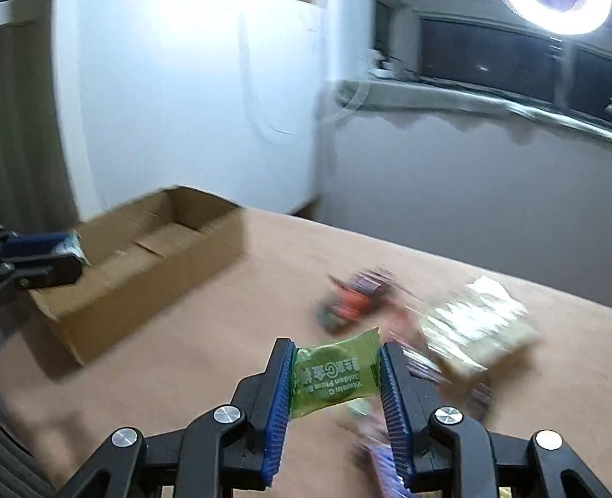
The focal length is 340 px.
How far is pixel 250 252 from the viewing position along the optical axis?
1.404 ft

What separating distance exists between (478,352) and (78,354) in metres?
0.346

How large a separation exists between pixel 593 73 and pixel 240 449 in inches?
63.96

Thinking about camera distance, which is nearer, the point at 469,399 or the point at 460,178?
the point at 469,399

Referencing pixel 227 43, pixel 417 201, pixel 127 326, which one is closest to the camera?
pixel 127 326

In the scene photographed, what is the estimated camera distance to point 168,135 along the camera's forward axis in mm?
479

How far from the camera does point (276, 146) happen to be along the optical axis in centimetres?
72.6

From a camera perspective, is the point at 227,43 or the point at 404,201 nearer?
the point at 227,43

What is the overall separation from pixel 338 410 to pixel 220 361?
107 mm

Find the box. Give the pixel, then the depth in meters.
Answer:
[148, 269], 0.298 meters

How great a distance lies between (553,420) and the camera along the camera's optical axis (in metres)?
0.193

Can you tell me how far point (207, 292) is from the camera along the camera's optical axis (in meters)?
0.356

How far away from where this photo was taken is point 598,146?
0.512 metres

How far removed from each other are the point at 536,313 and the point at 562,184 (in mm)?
483

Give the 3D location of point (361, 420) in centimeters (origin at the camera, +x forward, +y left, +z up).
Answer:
(22.1, -3.8, -12.3)

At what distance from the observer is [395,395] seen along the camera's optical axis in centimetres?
8.5

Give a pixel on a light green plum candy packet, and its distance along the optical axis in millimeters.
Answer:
(335, 377), 112 millimeters

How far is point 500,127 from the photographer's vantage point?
0.629 m

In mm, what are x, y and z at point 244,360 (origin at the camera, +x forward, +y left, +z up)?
(274, 53, -93)
